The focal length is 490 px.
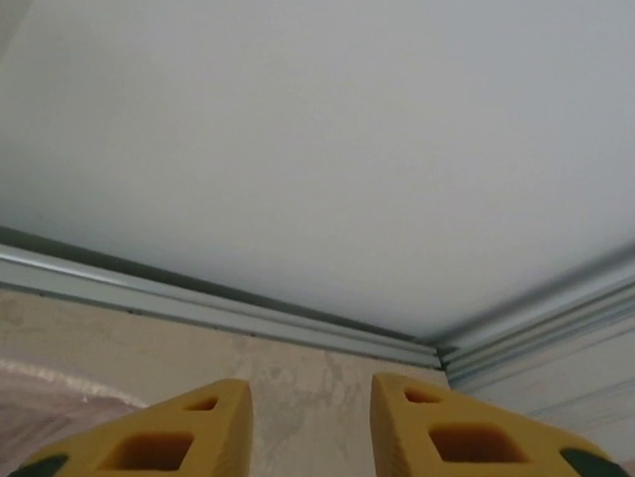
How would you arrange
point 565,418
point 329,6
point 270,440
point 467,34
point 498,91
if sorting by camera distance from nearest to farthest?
point 329,6, point 467,34, point 498,91, point 270,440, point 565,418

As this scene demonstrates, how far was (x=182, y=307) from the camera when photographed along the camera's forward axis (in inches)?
23.21

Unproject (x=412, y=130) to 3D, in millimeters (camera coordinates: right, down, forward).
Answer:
(101, -116, 521)

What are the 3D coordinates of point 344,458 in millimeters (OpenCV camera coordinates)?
(36, 291, 654)

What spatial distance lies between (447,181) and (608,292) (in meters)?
0.458

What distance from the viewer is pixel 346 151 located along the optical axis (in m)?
0.528

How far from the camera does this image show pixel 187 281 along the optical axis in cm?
68.5

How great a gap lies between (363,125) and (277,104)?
0.317 ft

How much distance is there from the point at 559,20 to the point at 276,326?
0.497 m

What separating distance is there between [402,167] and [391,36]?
183mm

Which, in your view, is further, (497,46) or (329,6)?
(497,46)

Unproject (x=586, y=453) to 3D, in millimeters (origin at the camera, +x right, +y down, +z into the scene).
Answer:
(35, 28, 64)

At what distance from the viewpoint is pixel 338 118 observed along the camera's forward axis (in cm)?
48.4

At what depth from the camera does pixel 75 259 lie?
593 millimetres

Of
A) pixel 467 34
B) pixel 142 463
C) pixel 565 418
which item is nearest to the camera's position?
pixel 142 463

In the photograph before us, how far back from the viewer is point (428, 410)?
76mm

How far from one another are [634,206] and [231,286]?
629mm

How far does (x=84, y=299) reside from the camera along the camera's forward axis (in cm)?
50.0

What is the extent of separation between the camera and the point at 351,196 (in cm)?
59.8

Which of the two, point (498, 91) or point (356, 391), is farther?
point (356, 391)

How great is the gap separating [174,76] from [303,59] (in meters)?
0.113

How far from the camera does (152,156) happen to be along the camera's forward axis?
481 mm
